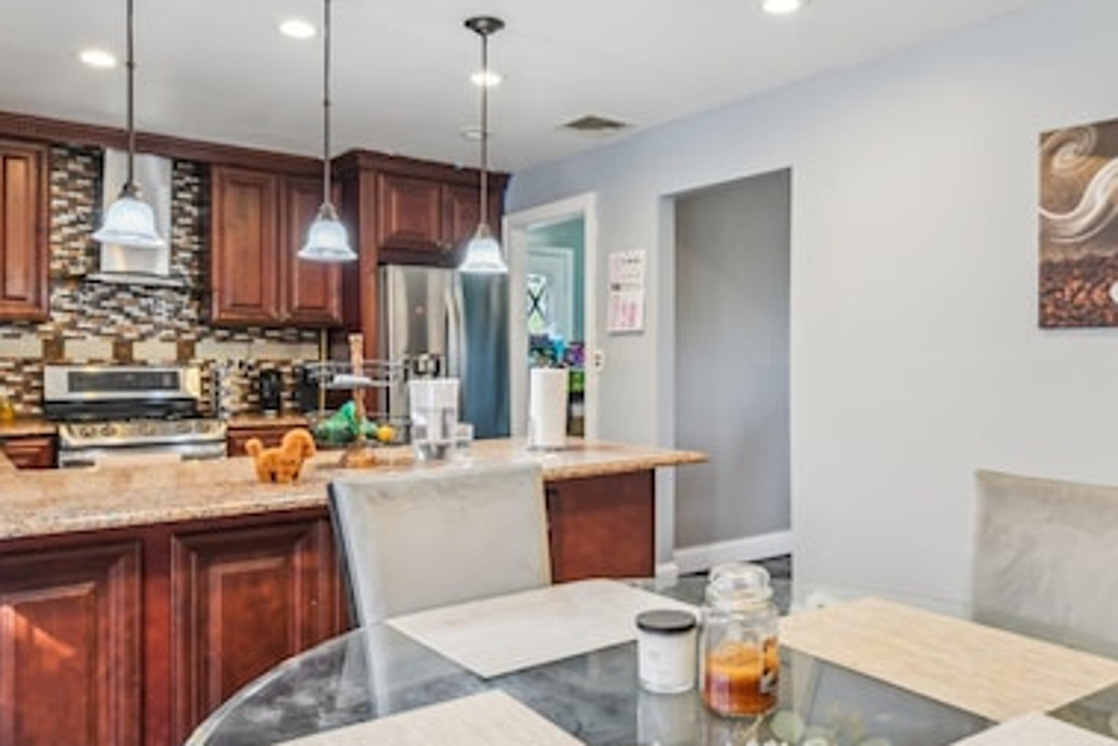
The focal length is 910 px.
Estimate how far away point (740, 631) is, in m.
1.172
